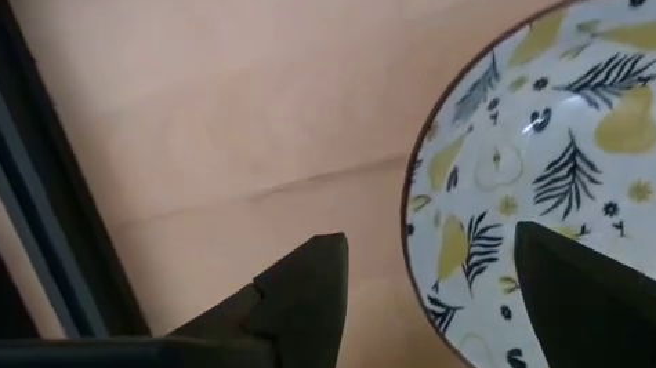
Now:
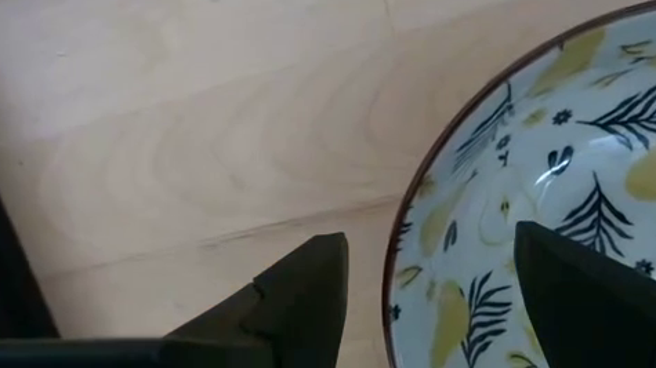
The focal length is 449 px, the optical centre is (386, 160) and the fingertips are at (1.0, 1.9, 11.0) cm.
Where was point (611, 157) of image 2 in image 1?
[581, 115]
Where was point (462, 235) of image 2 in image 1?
[462, 179]
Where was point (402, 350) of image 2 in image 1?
[415, 258]
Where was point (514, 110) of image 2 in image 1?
[500, 77]
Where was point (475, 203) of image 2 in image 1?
[472, 154]
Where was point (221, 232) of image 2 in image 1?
[261, 187]
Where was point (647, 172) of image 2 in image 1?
[611, 129]
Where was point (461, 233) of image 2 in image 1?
[461, 178]
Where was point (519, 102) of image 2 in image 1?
[504, 70]
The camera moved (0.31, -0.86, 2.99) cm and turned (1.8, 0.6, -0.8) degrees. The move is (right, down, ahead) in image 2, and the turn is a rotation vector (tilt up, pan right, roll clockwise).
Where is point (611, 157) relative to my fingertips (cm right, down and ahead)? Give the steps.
Same point in image 1: (581, 115)
Lens distortion: small
With the camera's turn undone = (581, 115) rotated by (-1.8, -0.6, 0.8) degrees = (575, 132)
Shift in x = 575 - 611 = -36 px
Pixels from centre = 575 - 386 = 189 px
Depth = (focal length * move right - pixels from centre * move ahead) / shift = (449 * 0.31 - 189 * 2.99) / (-36) = (139.19 - 565.11) / (-36) = -425.92 / (-36) = 11.8 cm
Right of the camera = (x - centre x) * depth / focal length = (611 - 386) * 11.8 / 449 = 5.9 cm
Down from the camera = (y - centre y) * depth / focal length = (157 - 160) * 11.8 / 449 = -0.1 cm
From the fingertips = (right, down, depth) - fingertips = (5.9, -0.1, 11.8) - (1.0, 1.9, 11.0) = (4.9, -2.0, 0.8) cm
Between the fingers? maybe
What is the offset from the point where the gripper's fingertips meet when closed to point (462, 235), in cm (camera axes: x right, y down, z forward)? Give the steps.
Same point in image 1: (462, 179)
Lens distortion: small
With the camera's turn undone = (462, 179) rotated by (-1.8, -0.6, 0.8) degrees = (457, 194)
Shift in y = 194 - 235 = -41 px
Pixels from centre = 194 - 160 = 34 px
Depth = (focal length * move down - pixels from centre * move ahead) / shift = (449 * (-0.86) - 34 * 2.99) / (-41) = (-386.14 - 101.66) / (-41) = -487.8 / (-41) = 11.9 cm
Right of the camera = (x - centre x) * depth / focal length = (462 - 386) * 11.9 / 449 = 2.0 cm
Down from the camera = (y - centre y) * depth / focal length = (235 - 160) * 11.9 / 449 = 2.0 cm
From the fingertips = (right, down, depth) - fingertips = (2.0, 2.0, 11.9) - (1.0, 1.9, 11.0) = (1.0, 0.1, 0.9) cm
Between the fingers? maybe
